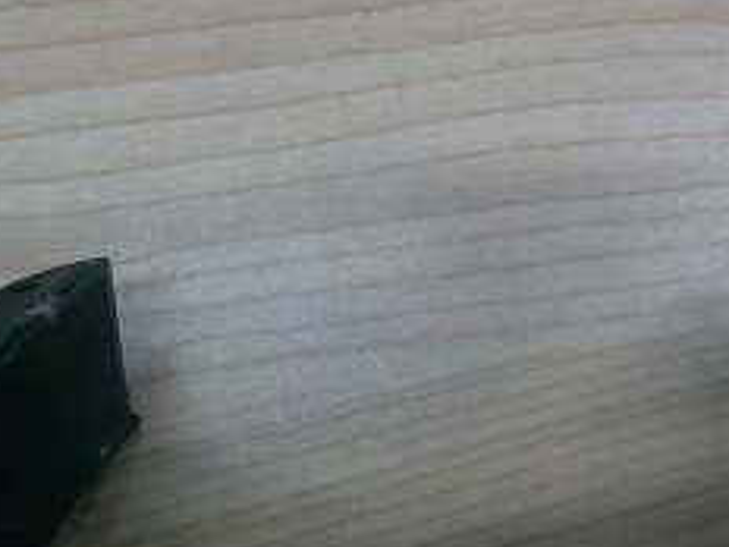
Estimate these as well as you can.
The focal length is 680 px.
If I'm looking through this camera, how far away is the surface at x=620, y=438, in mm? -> The camera is 105 mm from the surface at x=620, y=438.
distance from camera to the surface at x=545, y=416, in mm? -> The camera is 107 mm from the surface at x=545, y=416.
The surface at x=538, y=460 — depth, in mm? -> 105 mm, roughly.
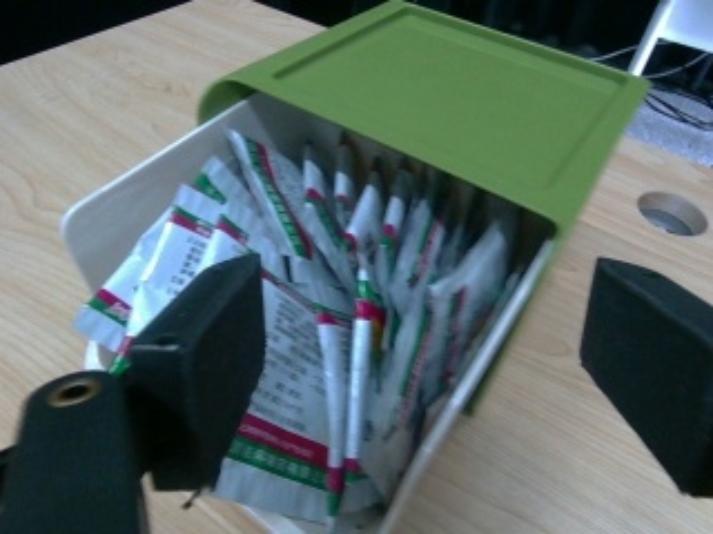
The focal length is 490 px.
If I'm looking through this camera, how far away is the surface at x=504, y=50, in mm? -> The camera is 233 mm from the surface at x=504, y=50.
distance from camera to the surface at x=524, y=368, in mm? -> The camera is 255 mm from the surface at x=524, y=368.
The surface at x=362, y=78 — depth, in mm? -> 205 mm, roughly.
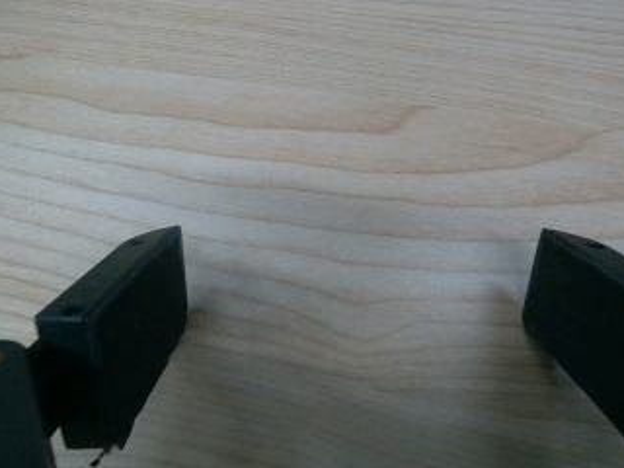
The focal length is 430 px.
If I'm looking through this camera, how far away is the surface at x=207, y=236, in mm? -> The camera is 114 mm from the surface at x=207, y=236.
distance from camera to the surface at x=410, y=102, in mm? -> The camera is 135 mm from the surface at x=410, y=102.
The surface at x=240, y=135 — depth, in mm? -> 129 mm, roughly.
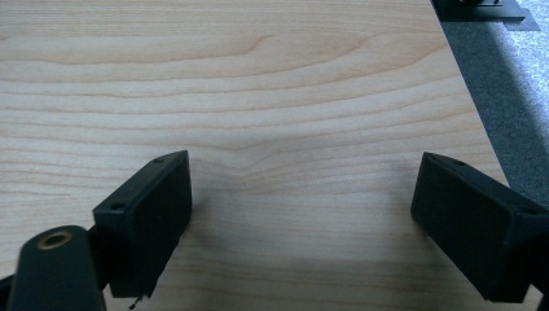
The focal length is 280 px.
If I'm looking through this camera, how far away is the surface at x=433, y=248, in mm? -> The camera is 100 mm from the surface at x=433, y=248.
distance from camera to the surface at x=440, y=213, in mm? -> The camera is 80 mm from the surface at x=440, y=213.
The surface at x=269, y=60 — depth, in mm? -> 139 mm, roughly.
